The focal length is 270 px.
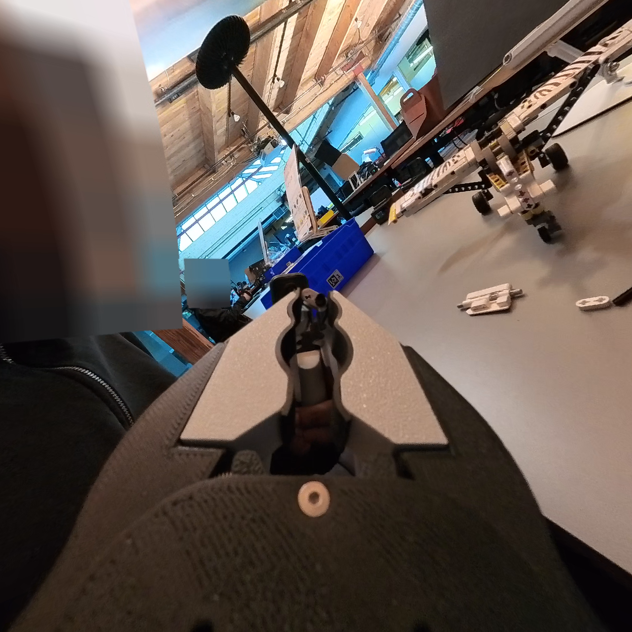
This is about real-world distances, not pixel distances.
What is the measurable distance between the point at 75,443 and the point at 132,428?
0.533ft

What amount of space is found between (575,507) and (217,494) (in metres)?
0.154

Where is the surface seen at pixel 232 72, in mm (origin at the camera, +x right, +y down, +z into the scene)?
(-505, -1480, 1610)

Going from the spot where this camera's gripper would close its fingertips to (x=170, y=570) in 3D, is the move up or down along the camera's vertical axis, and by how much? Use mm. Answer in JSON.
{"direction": "down", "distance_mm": 54}

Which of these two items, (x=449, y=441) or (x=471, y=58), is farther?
(x=471, y=58)

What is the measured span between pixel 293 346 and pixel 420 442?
0.059 m

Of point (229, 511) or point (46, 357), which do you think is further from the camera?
point (46, 357)

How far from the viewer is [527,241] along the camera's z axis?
0.907ft

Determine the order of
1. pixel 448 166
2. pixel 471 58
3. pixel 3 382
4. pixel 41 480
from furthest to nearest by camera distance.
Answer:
pixel 471 58, pixel 448 166, pixel 3 382, pixel 41 480

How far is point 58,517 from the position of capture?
5.56 inches

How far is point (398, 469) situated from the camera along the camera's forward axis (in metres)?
0.062

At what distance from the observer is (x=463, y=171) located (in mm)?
335

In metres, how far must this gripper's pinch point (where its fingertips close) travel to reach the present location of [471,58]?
0.571

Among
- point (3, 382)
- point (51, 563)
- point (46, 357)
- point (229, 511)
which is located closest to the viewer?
point (229, 511)

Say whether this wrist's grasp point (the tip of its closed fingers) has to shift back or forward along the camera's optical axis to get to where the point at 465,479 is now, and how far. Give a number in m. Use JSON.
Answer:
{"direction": "back", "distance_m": 0.096}

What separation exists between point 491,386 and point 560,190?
27.6cm

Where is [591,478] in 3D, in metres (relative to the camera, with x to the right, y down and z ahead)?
(0.122, 0.072, 0.118)

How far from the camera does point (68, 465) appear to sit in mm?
161

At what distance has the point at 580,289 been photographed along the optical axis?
7.53 inches

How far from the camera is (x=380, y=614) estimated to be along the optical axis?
3.8cm

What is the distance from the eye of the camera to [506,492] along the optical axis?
0.179 ft

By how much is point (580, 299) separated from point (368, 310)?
26.5cm

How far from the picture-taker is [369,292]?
0.493 meters

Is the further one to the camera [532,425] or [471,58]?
[471,58]

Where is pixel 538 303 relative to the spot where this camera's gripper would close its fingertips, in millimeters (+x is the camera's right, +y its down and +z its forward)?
(174, 5, 55)

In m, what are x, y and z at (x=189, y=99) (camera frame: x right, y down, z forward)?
(-1.899, -3.244, 3.968)

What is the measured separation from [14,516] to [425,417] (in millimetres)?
202
